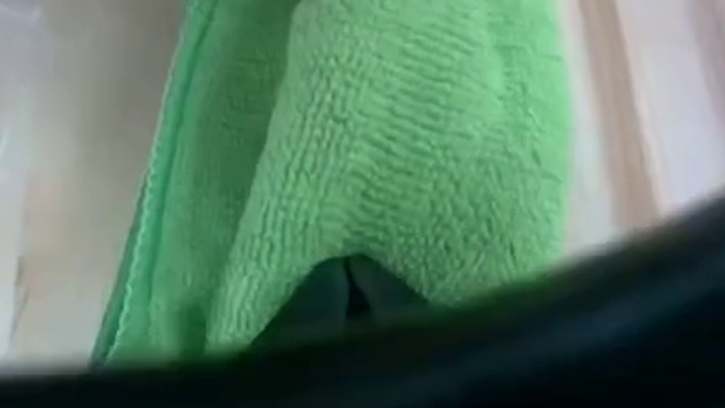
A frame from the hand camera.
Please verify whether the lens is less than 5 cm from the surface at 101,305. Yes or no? No
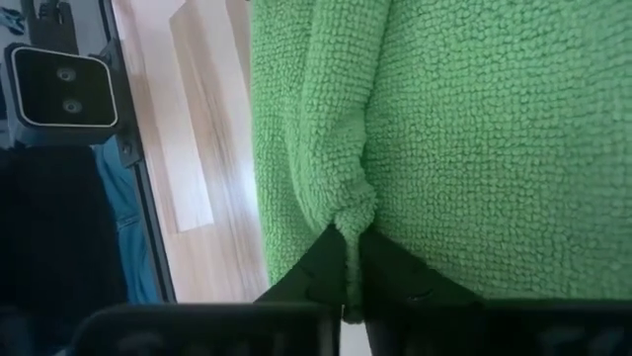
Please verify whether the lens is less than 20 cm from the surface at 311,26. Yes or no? Yes
